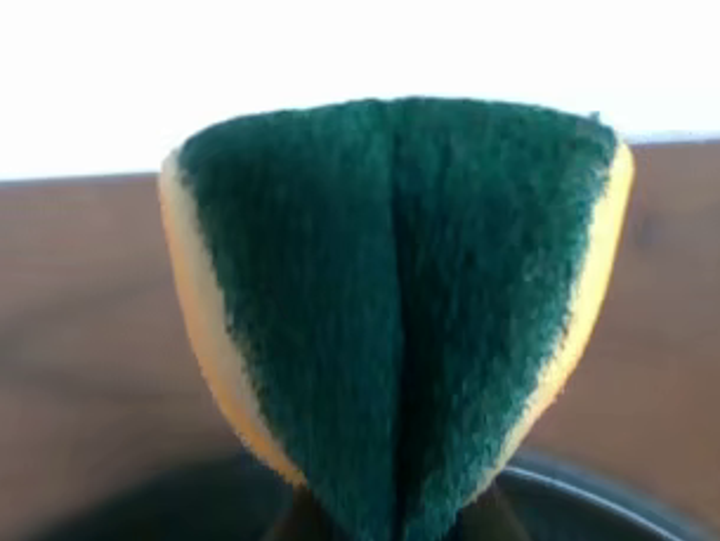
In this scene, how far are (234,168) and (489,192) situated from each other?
27mm

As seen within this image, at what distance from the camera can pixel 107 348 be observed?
309mm

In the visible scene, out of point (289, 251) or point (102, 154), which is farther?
point (102, 154)

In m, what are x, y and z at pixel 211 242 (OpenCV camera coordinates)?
(-0.015, -0.003, 0.080)

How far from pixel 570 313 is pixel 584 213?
0.035 ft

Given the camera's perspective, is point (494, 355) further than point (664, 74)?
No

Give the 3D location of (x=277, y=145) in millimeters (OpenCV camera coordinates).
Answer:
(-9, -13, 81)

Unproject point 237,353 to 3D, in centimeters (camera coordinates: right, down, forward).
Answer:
(-1.2, 0.8, 7.9)

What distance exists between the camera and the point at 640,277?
41.4 cm

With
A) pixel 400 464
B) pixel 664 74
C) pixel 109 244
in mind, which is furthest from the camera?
pixel 664 74

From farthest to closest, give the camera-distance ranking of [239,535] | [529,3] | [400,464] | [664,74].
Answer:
1. [664,74]
2. [529,3]
3. [239,535]
4. [400,464]

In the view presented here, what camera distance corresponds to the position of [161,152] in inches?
15.13

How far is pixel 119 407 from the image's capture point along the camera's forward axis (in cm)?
29.2

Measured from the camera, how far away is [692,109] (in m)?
0.51

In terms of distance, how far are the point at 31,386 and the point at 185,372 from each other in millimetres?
56

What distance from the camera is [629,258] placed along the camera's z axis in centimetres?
42.4

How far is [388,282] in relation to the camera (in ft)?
0.25

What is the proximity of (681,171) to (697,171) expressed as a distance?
0.047ft

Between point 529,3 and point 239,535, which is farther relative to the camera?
point 529,3

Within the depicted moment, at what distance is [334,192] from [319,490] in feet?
0.10

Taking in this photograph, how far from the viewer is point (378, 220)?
3.07 inches

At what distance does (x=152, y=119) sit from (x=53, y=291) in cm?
9.7

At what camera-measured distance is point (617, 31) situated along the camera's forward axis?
429 mm
